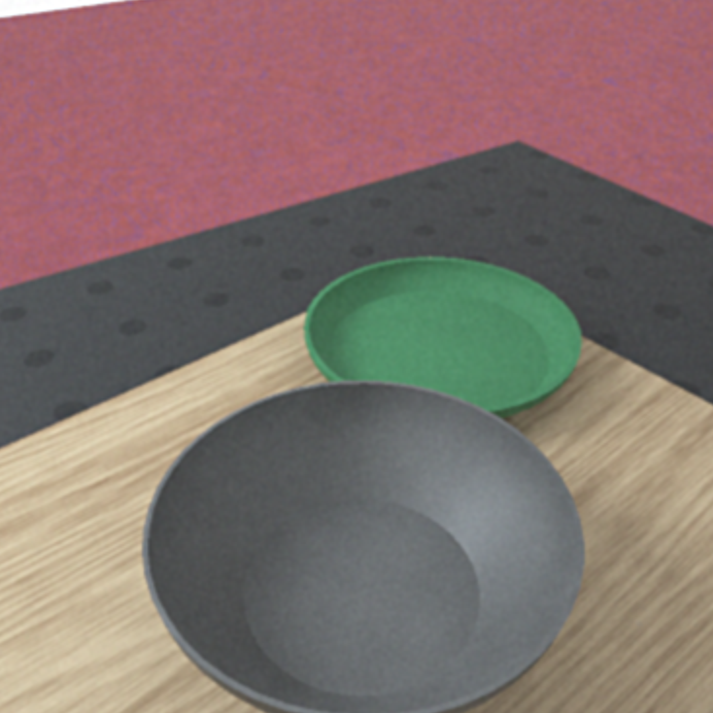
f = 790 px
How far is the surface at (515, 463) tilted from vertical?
Roughly 23 deg.
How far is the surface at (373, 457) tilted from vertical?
Roughly 45 deg.
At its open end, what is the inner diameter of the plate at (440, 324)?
Roughly 5 inches.
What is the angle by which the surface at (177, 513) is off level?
Roughly 63 deg.
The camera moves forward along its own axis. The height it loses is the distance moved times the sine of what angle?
Roughly 36 deg.
